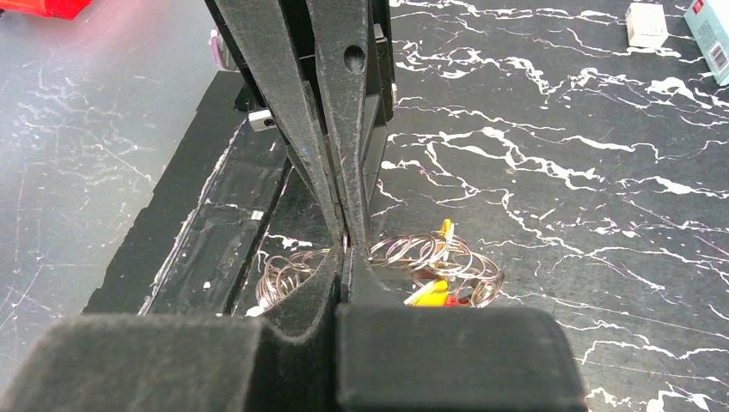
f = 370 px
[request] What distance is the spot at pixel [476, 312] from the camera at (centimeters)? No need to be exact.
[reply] 3 cm
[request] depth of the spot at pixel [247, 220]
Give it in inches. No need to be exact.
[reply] 14 in
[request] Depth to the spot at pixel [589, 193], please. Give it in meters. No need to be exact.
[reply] 0.33 m
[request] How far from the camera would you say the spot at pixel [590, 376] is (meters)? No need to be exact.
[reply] 0.03 m
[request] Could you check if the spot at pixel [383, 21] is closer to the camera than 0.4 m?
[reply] yes
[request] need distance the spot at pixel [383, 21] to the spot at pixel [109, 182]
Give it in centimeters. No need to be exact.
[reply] 34 cm
